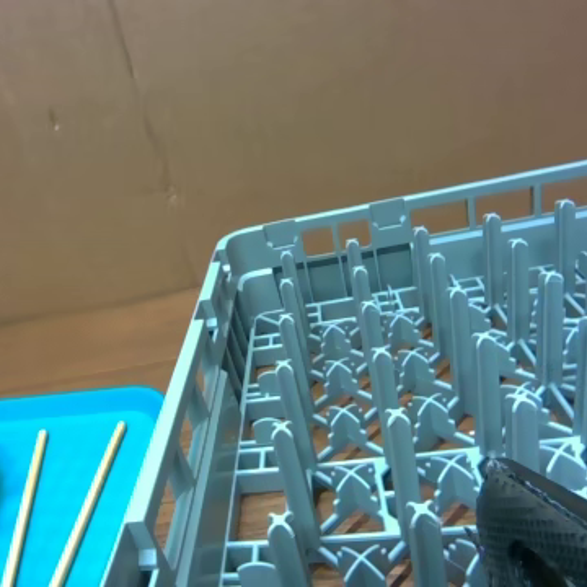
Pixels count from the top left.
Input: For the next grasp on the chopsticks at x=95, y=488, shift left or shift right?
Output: left
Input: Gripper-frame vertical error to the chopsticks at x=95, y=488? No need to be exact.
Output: down 0.20 m
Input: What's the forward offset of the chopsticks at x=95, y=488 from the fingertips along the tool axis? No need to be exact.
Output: 0.20 m
